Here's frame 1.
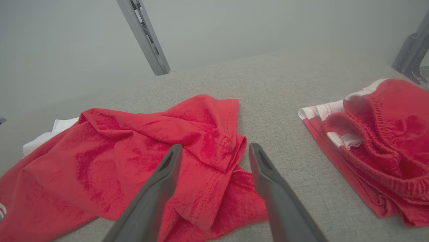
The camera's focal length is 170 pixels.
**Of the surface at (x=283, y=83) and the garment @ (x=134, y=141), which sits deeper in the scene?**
The surface at (x=283, y=83).

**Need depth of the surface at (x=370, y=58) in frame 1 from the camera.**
About 30.5 centimetres.

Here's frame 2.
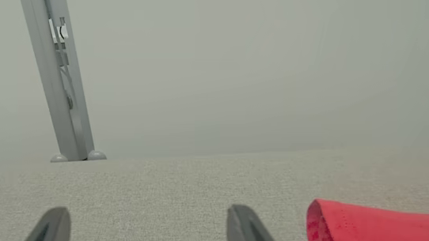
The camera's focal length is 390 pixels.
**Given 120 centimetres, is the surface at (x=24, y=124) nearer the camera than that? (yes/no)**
Yes.

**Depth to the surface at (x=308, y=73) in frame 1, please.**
About 29.7 centimetres.

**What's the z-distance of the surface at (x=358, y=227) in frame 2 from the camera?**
About 25.7 centimetres.

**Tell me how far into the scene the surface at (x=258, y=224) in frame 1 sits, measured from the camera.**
About 16.0 centimetres.

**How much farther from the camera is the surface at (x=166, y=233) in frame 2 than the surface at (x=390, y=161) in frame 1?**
19.4 centimetres.

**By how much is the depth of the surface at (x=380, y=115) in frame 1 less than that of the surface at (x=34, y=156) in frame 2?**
61.6 centimetres.

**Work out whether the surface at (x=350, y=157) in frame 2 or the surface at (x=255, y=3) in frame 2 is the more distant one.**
The surface at (x=255, y=3) in frame 2.

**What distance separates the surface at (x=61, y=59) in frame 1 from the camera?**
About 65.7 centimetres.

